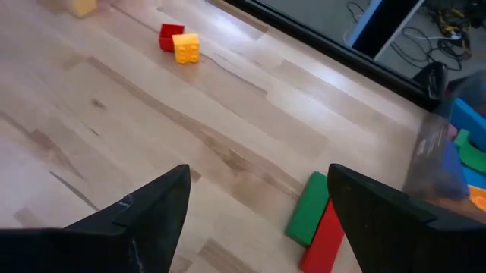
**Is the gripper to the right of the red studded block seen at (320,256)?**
no

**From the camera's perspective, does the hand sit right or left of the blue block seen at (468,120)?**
left

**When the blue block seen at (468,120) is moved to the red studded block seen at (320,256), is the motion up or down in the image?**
down

